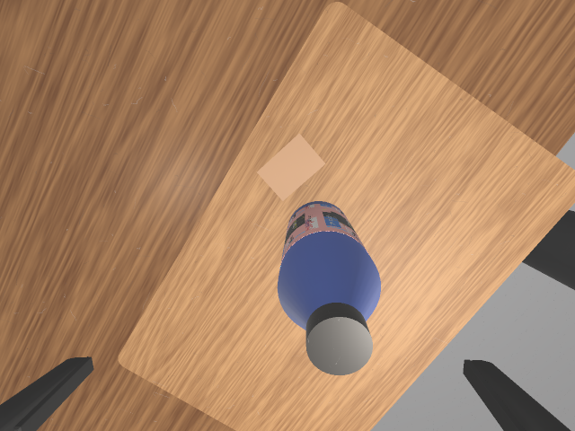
Prompt: What is the distance between the camera and the block at (291, 167) in inches? A rough figure will do. Number only.
Response: 11

Prompt: Point (155, 394) — depth in inches? A rough figure will do. Number only.
Response: 15

Prompt: Can you tell me whether the bottle at (329, 287) or point (193, 338) is closer to the camera?
Response: bottle at (329, 287)

Prompt: How far is it from the bottle at (329, 287) over to point (360, 113) in inches? A rough figure will do. Number only.
Response: 8

Prompt: From this vantage point, how far off is point (19, 359) in inches? A rough figure will do. Number only.
Response: 15

Prompt: the depth at point (360, 113) in inches? A rough figure will do. Number only.
Response: 12

